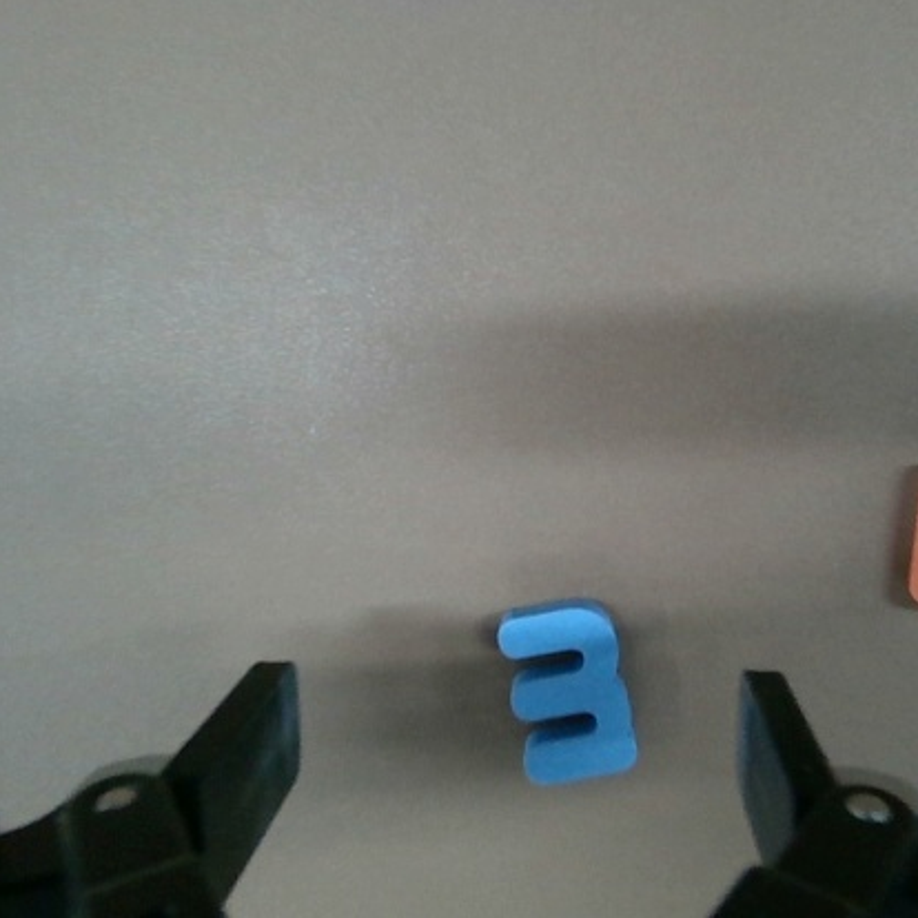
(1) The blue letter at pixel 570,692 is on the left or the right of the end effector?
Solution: Right.
